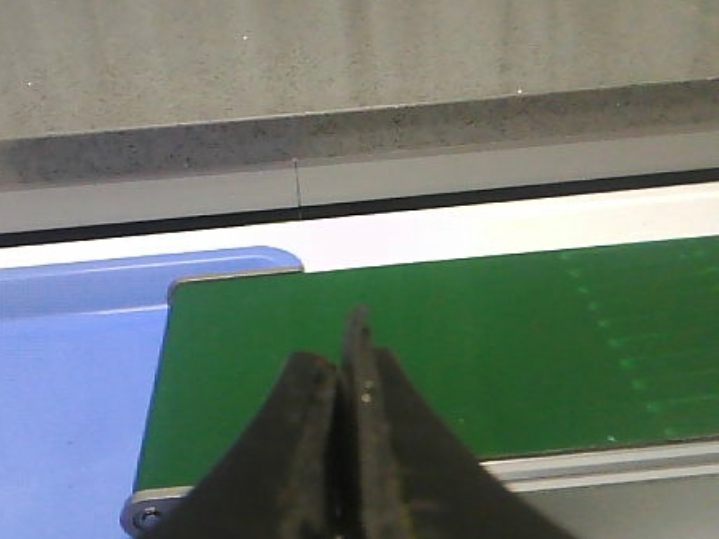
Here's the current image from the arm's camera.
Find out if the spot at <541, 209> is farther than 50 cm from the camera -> Yes
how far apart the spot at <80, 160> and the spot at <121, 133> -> Approximately 4.0 cm.
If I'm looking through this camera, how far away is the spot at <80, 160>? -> Roughly 58.5 cm.
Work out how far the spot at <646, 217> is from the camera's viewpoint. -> I'd say 61.3 cm.
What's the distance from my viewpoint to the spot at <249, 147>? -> Approximately 59.3 cm.
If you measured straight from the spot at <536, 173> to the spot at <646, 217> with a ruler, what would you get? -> Straight line: 8.9 cm.
